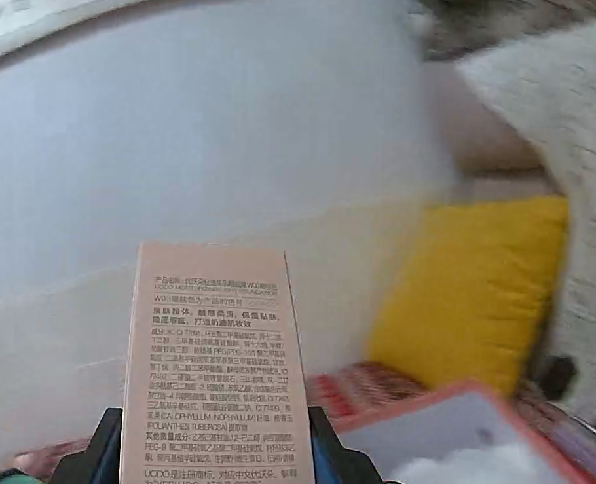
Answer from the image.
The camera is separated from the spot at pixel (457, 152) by 800 mm.
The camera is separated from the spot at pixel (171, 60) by 714 mm.
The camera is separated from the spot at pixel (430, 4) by 740 mm.
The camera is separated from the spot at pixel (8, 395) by 648 mm.
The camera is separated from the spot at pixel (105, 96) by 686 mm.
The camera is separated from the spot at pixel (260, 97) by 760 mm.
